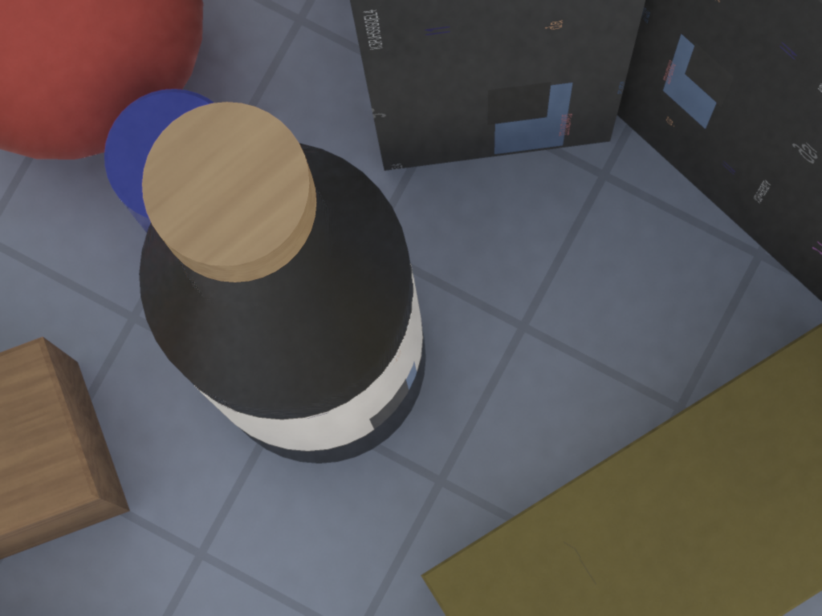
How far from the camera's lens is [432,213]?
0.625m

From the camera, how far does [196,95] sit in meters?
0.560

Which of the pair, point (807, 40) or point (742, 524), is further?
point (742, 524)

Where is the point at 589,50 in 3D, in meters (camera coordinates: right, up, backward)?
(0.043, 0.062, -0.527)

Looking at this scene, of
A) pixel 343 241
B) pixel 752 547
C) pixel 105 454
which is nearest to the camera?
pixel 343 241

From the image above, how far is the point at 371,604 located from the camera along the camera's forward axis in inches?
23.94

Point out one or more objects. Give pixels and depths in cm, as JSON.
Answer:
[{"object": "bottle", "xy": [279, 285], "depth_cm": 42.0}]

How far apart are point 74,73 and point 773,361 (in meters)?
0.197

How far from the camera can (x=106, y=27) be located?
567 mm

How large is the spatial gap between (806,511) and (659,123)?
0.371 ft

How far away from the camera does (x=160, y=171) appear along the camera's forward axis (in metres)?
0.392

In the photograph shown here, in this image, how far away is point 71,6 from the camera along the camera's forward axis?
564 millimetres

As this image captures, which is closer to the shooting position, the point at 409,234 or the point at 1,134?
the point at 1,134

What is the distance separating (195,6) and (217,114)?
20.5 centimetres

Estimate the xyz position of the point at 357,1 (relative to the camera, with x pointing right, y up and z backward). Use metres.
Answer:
(-0.011, 0.065, -0.465)

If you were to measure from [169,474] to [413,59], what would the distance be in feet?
0.527

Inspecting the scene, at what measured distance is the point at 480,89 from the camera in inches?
21.66

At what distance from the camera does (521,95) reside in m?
0.561
